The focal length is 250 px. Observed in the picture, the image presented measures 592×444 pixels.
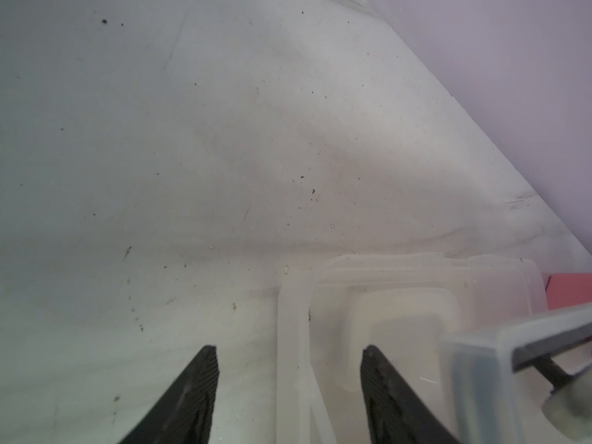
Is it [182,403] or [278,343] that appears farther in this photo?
[278,343]

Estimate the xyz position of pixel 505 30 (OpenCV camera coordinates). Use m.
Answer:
(0.230, -0.197, 0.271)

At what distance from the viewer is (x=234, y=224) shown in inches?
6.45

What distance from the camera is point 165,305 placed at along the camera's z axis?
139mm

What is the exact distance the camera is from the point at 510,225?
0.36 meters

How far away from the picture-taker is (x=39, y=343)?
11.3cm

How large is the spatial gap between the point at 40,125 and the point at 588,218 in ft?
2.44

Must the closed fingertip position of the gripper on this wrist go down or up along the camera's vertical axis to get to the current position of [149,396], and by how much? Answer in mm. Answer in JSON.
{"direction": "down", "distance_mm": 36}

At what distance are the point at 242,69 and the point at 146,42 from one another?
0.06 metres

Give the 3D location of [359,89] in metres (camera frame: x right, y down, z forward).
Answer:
(0.061, -0.122, 0.242)

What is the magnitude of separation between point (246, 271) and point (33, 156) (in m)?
0.12

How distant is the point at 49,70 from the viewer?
0.417ft

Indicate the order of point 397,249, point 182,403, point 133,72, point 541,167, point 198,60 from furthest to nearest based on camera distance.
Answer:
point 541,167 > point 397,249 > point 198,60 > point 133,72 > point 182,403

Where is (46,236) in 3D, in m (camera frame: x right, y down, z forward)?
(-0.120, 0.006, 0.119)

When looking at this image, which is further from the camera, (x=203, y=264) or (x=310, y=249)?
(x=310, y=249)

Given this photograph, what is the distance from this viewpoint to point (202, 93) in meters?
0.17

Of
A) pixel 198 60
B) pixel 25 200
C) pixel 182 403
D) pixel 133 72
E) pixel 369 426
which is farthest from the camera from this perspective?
pixel 198 60

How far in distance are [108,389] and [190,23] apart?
0.21m

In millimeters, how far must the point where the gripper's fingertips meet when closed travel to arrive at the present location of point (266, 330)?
74

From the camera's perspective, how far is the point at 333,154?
8.44 inches

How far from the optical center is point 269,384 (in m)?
0.16

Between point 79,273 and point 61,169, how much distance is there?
5.0 centimetres

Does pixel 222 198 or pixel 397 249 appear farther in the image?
pixel 397 249

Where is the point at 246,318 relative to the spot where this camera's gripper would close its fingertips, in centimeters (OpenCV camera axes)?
(-3.1, 0.8, 6.4)

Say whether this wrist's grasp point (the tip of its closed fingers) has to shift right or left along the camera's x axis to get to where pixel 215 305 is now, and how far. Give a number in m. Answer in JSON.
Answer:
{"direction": "left", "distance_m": 0.048}

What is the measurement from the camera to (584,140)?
1.122 ft

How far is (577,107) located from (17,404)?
55.5cm
